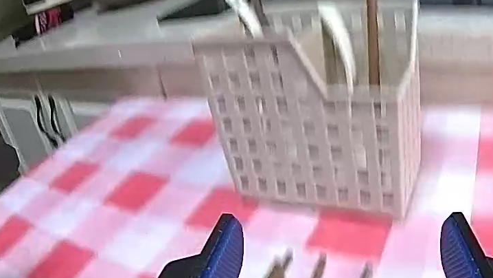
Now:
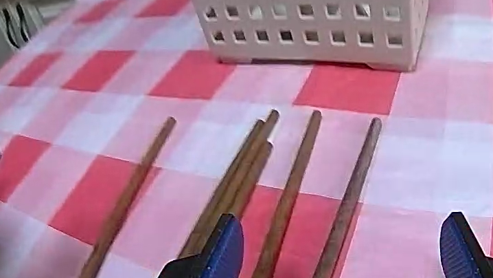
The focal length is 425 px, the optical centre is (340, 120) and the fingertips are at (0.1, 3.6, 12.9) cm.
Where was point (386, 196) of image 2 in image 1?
out of view
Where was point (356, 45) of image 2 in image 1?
[356, 200]
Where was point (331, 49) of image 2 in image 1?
[337, 202]
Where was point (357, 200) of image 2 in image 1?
out of view
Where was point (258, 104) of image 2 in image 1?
[276, 244]
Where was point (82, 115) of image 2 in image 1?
[123, 233]
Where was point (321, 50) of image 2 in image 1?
[329, 201]
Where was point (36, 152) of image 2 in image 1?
[83, 260]
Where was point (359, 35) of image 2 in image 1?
[359, 192]
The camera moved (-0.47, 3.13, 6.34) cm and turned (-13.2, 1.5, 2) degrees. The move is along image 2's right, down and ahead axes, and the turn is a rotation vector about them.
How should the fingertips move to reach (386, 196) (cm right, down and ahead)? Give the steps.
In image 1: out of view, so can't triangulate
Estimated depth ≈ 18.5 cm
Right of the camera = (x − centre x) × depth ÷ focal length = (386 − 340) × 18.5 ÷ 425 = 2.0 cm
Down from the camera = (y − centre y) × depth ÷ focal length = (196 − 120) × 18.5 ÷ 425 = 3.3 cm
Offset = (right, down, depth) − fingertips = (2.0, 3.3, 18.5) − (0.1, 3.6, 12.9) = (1.9, -0.3, 5.6) cm
If I closed now, would that point be between the fingertips? no
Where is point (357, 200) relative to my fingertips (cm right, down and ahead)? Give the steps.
In image 1: out of view, so can't triangulate
Estimated depth ≈ 18.6 cm
Right of the camera = (x − centre x) × depth ÷ focal length = (357 − 340) × 18.6 ÷ 425 = 0.7 cm
Down from the camera = (y − centre y) × depth ÷ focal length = (200 − 120) × 18.6 ÷ 425 = 3.5 cm
Offset = (right, down, depth) − fingertips = (0.7, 3.5, 18.6) − (0.1, 3.6, 12.9) = (0.6, -0.1, 5.7) cm
If I closed now, would that point be between the fingertips? no
